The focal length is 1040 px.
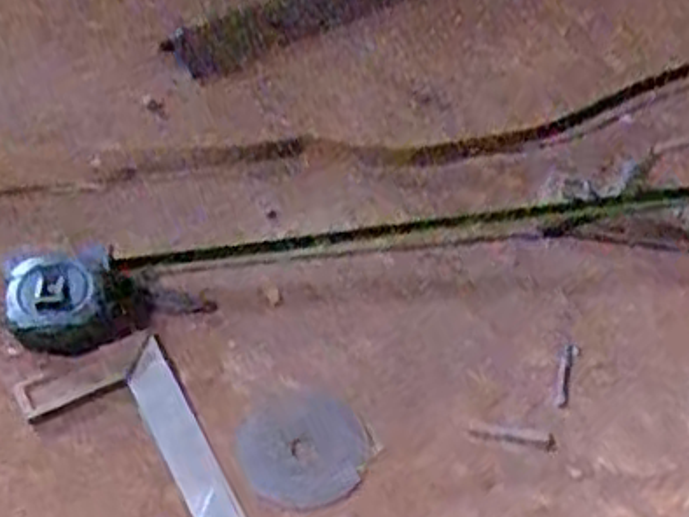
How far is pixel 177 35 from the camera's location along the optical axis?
0.598 meters

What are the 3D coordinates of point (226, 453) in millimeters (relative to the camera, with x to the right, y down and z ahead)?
(-70, 116, 618)

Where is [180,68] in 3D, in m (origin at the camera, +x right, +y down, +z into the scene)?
(-0.099, -0.115, 0.640)

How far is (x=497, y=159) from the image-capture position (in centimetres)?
77.2

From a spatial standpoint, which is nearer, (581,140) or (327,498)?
(327,498)

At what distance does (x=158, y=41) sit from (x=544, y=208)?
0.940 ft

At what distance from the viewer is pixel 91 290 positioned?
695mm

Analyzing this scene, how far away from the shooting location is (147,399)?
0.656 metres

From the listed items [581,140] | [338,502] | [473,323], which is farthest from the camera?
[581,140]

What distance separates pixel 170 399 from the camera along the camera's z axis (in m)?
0.648

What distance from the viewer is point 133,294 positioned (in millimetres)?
706

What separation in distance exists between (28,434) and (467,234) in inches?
12.25

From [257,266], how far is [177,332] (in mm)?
69

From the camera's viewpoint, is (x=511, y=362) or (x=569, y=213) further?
(x=569, y=213)

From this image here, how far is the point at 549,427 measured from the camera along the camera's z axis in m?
0.617

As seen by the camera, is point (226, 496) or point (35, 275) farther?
point (35, 275)

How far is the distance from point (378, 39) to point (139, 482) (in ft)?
1.273

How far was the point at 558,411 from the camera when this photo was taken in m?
0.627

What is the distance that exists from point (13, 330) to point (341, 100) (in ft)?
1.002

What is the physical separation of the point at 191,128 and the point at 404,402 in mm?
236

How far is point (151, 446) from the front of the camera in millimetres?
643

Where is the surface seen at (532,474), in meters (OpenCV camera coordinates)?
(0.109, 0.125, 0.595)

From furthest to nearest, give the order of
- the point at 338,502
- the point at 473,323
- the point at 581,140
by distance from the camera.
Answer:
the point at 581,140, the point at 473,323, the point at 338,502
